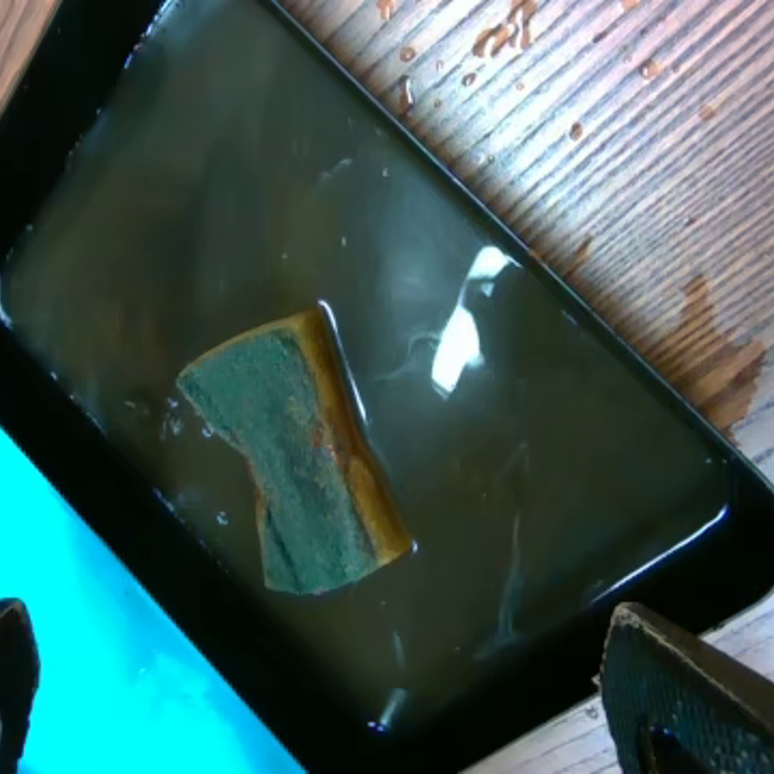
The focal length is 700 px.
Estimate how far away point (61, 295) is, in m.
0.29
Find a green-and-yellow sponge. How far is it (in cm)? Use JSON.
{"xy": [289, 478], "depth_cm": 24.6}
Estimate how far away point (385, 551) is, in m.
0.25
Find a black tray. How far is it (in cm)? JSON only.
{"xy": [605, 409], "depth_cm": 22.2}
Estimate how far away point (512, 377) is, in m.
0.23
